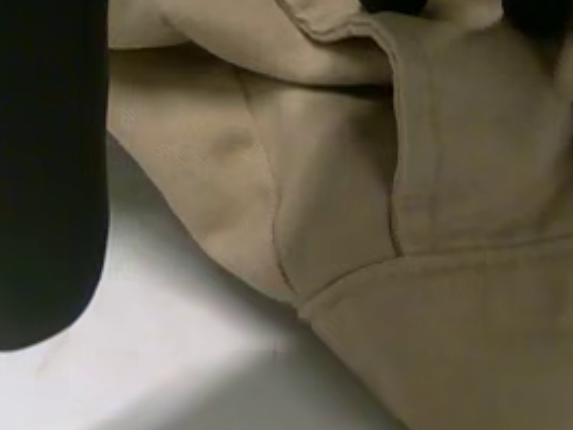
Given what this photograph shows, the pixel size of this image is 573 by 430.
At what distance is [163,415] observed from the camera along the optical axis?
151 mm

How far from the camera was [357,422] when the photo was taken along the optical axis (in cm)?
15.5

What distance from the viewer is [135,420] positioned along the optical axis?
5.90 inches

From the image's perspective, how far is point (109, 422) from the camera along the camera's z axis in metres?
0.149

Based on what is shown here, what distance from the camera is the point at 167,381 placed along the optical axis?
15.8 cm
